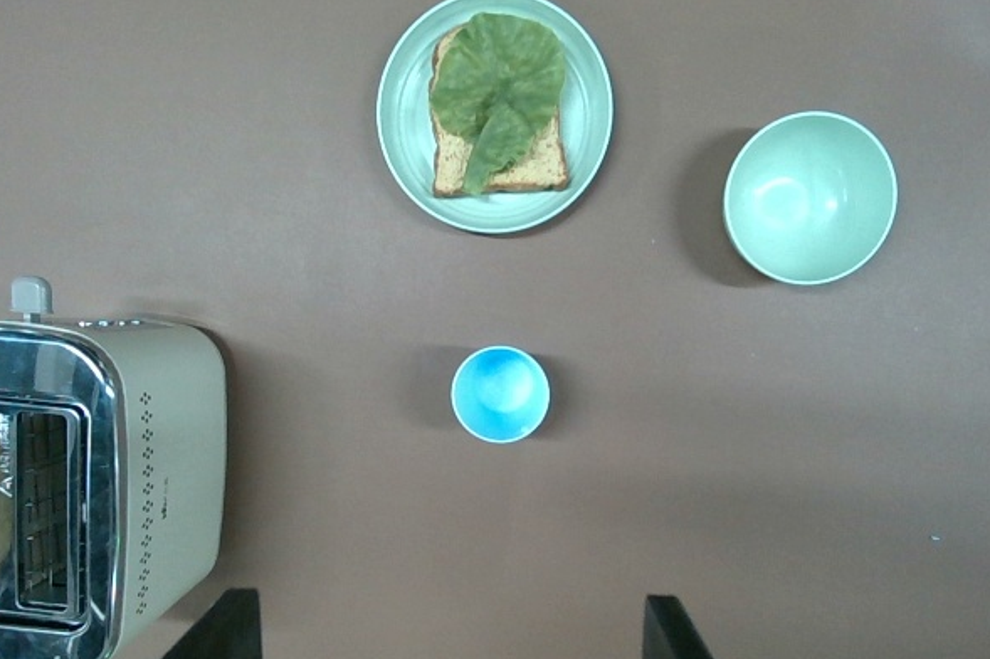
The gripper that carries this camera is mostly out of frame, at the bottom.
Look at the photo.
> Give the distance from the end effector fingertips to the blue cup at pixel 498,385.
42.8 centimetres from the fingertips.
